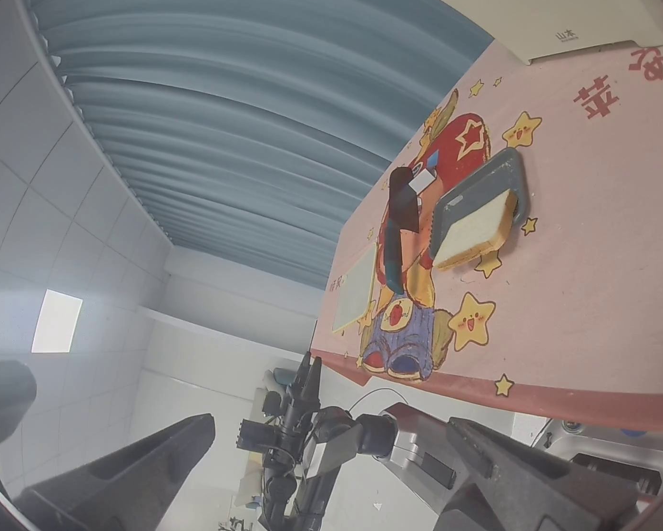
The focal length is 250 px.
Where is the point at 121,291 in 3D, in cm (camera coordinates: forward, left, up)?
(252.9, 264.3, -25.5)

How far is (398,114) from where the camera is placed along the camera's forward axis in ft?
3.413

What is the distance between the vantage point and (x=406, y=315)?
0.368 m

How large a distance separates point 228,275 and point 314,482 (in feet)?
12.802

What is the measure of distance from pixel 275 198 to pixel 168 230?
221.6 centimetres

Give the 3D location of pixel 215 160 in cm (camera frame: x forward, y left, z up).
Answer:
(162.6, 81.9, 76.6)

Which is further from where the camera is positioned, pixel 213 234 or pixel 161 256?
pixel 161 256

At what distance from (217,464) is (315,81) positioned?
15.860 feet

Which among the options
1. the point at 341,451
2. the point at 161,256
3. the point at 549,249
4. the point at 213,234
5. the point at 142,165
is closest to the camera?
the point at 549,249

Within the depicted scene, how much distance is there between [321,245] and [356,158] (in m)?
1.304

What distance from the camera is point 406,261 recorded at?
16.95 inches

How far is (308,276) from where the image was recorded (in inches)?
144.16

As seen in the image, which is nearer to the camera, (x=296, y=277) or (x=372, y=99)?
(x=372, y=99)

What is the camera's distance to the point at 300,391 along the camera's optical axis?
39.7 cm

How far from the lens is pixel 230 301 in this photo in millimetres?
3866

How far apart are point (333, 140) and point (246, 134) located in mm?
523

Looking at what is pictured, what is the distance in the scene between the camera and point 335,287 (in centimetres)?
87.2

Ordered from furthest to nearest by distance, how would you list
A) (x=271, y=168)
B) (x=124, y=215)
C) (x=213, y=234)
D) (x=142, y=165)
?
(x=213, y=234)
(x=124, y=215)
(x=142, y=165)
(x=271, y=168)

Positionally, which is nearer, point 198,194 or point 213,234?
point 198,194

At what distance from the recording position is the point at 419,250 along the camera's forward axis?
39.6 cm

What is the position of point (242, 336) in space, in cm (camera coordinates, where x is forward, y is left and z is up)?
(372.8, 143.3, -112.0)

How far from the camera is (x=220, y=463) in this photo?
9.924 ft

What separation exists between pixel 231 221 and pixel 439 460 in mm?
2628
